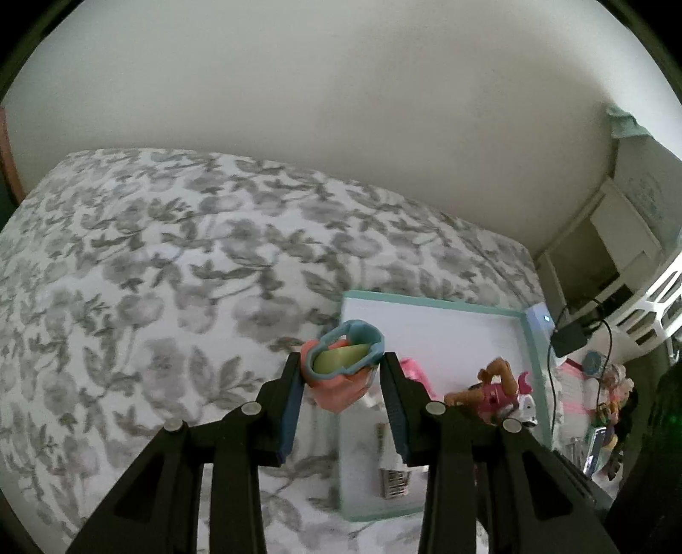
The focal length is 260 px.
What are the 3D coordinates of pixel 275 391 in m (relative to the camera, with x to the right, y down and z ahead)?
(-0.023, 0.035, 0.087)

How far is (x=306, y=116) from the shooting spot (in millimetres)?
391

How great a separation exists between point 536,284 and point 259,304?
525mm

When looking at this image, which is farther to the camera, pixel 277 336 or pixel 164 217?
pixel 164 217

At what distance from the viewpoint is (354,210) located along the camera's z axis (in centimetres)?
40.4

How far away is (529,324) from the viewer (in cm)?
32.6

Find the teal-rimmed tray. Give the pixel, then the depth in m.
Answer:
(425, 303), 0.309 m

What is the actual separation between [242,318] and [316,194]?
0.787ft

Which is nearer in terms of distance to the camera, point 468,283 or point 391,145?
point 468,283

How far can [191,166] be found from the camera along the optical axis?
15.31 inches

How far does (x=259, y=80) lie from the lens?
1.094 ft

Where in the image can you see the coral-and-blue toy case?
[341,371]

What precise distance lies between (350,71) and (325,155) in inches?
6.88

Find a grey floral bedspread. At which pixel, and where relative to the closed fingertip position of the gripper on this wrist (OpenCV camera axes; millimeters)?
(171, 277), offset (-207, -53, 143)

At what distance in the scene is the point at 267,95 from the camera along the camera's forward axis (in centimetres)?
35.7

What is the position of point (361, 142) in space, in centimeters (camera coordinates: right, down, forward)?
(3.9, -27.5, 42.4)

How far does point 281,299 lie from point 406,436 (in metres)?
0.241

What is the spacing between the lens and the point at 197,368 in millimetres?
230

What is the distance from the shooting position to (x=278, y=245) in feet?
1.088
